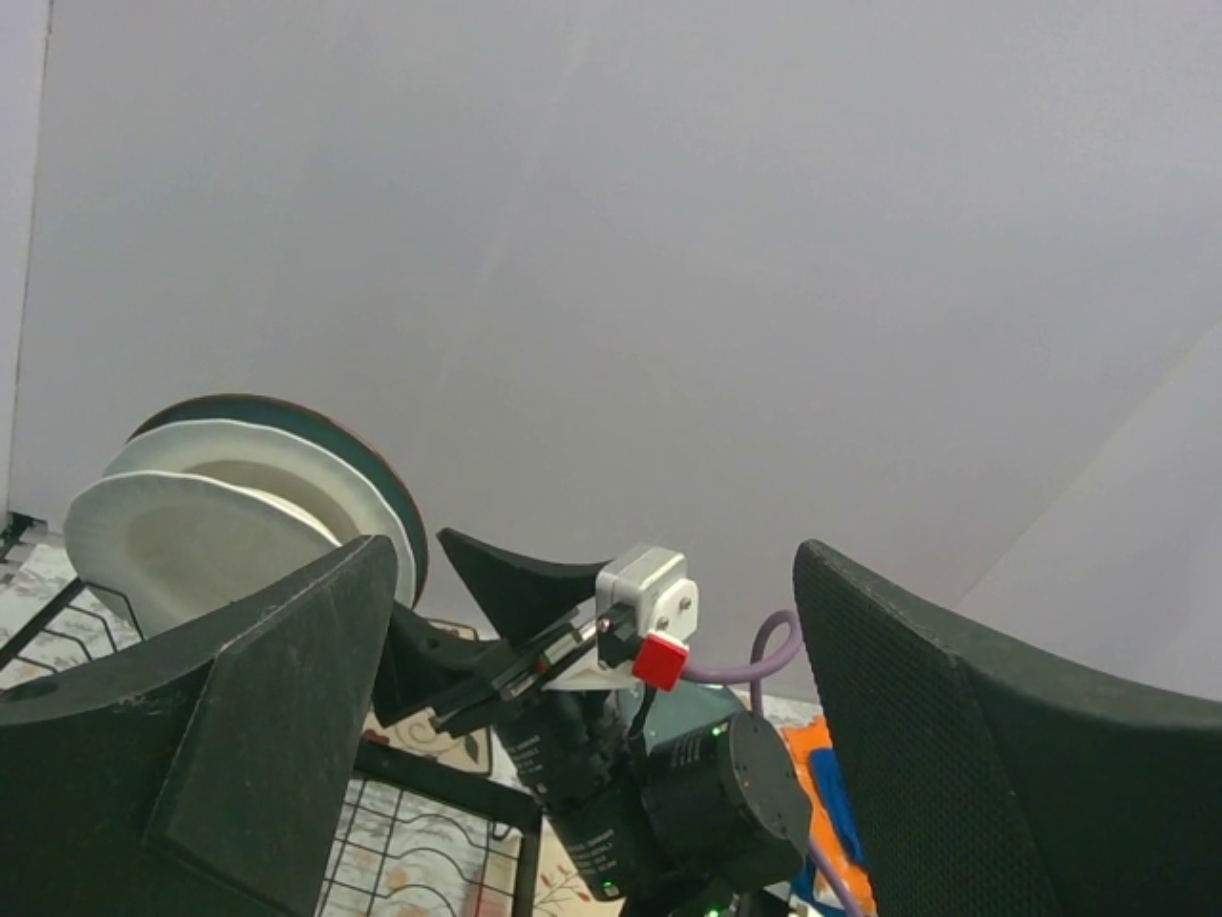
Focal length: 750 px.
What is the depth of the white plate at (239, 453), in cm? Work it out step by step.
Real size ≈ 16.5 cm
Opposite edges: (147, 433), (409, 545)
Size in the image = √((409 − 147)² + (545 − 433)²) = 285 px
Depth = focal length × real size / size in the image = 750 × 16.5 / 285 = 43.4 cm
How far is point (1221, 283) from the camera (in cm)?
86.2
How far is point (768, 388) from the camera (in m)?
0.856
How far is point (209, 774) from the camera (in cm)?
8.1
